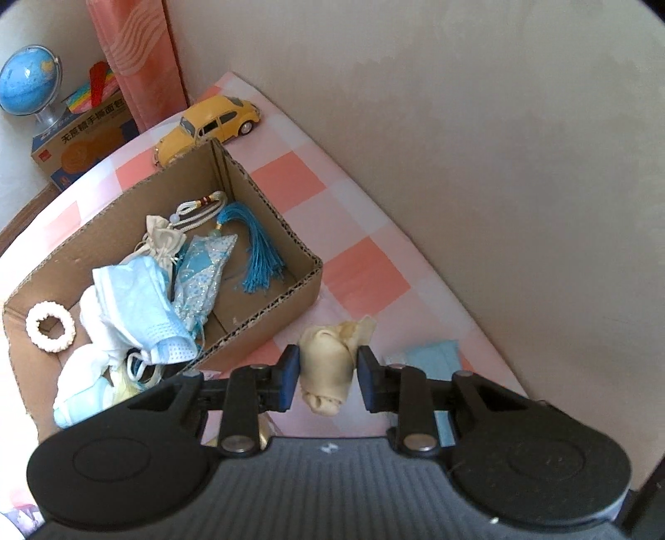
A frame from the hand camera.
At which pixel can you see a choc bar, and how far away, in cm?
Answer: I'd need a view that shows the choc bar, and this one doesn't.
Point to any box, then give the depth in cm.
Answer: 266,207, 19.2 cm
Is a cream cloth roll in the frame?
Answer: yes
